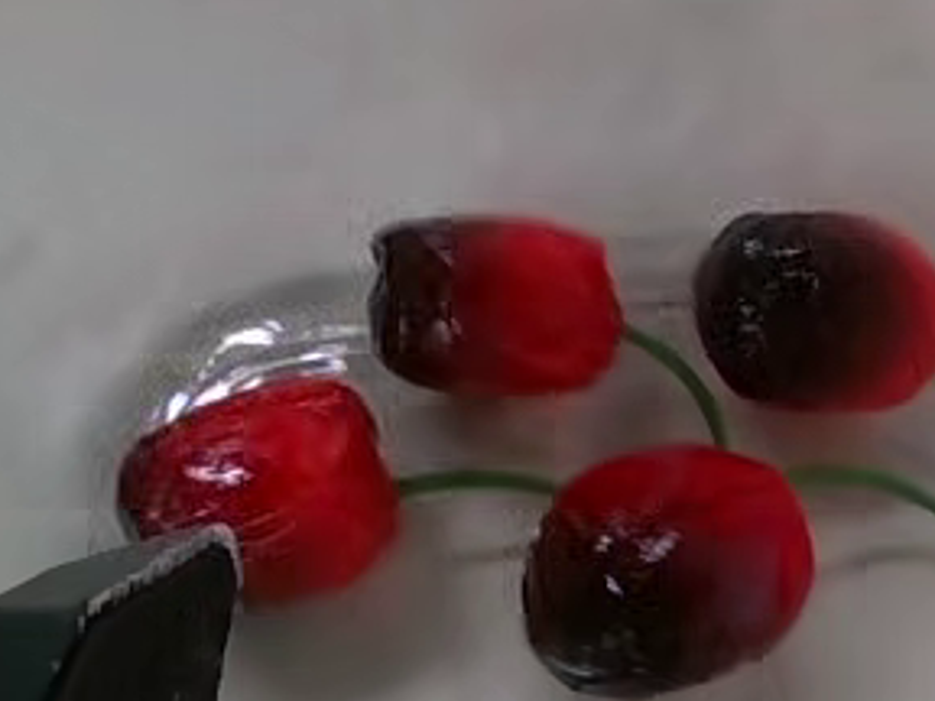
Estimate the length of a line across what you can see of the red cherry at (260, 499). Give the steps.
Real span: about 3.0 cm
Edge pixels: (143, 536), (381, 461)
Span in the image = sqrt((381 - 143)^2 + (536 - 461)^2) = 250 px
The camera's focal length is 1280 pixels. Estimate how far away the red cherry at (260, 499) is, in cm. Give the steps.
Depth = focal length * real span / span in the image = 1280 * 3.0 / 250 = 15.4 cm
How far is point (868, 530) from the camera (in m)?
0.168
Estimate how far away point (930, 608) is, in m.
0.164
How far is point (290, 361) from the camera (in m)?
0.178
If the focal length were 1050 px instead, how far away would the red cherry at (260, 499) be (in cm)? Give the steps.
Depth = focal length * real span / span in the image = 1050 * 3.0 / 250 = 12.6 cm
